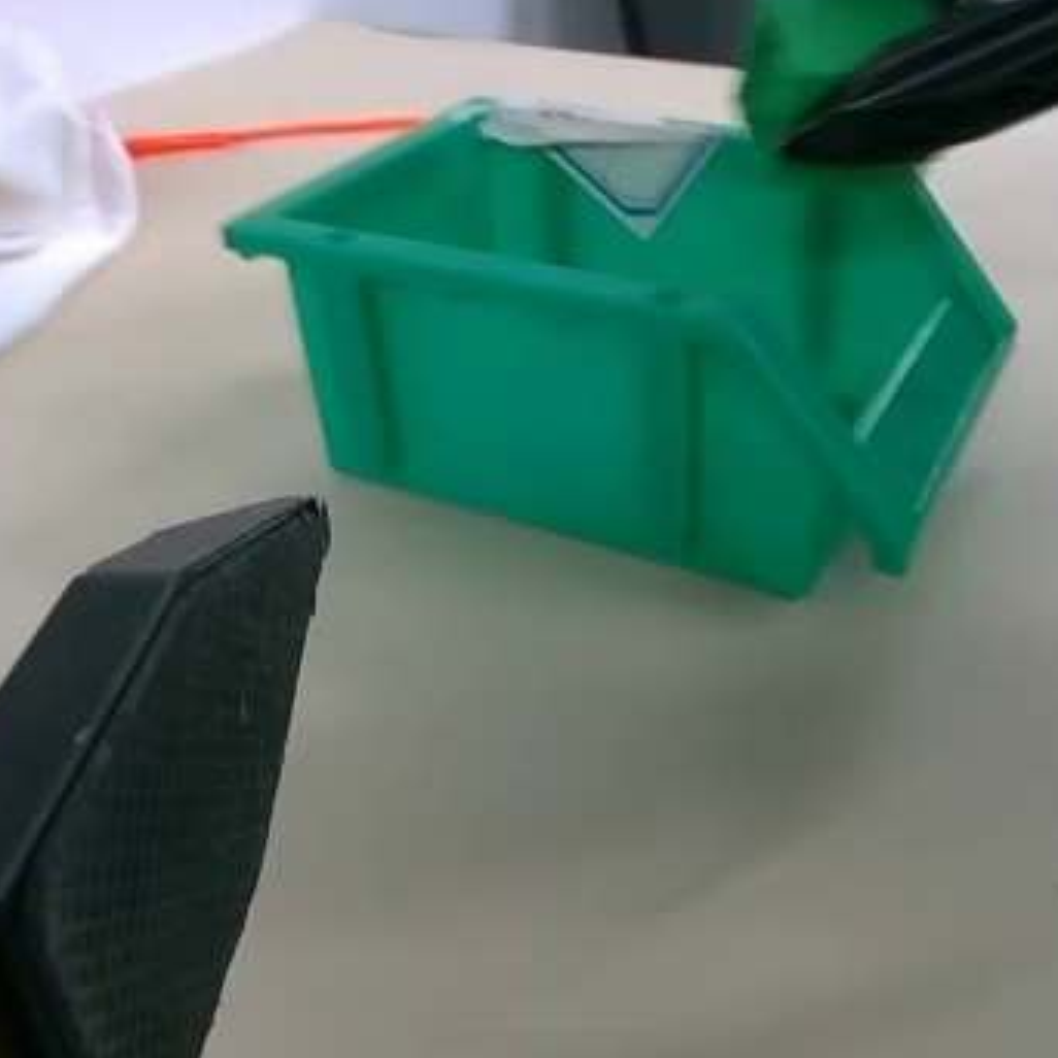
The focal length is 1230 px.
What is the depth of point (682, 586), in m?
0.30
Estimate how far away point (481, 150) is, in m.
0.37
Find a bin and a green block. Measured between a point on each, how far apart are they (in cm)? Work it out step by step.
Bin: pixel (706, 357), depth ~ 26.3 cm
Green block: pixel (818, 32), depth ~ 25.6 cm
Difference in the image plane ~ 7.2 cm
Depth difference = 26.3 - 25.6 = 0.7 cm
Distance = sqrt(difference in the image plane**2 + depth difference**2) = sqrt(7.2**2 + 0.7**2) = 7.2 cm
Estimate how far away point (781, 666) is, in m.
0.28
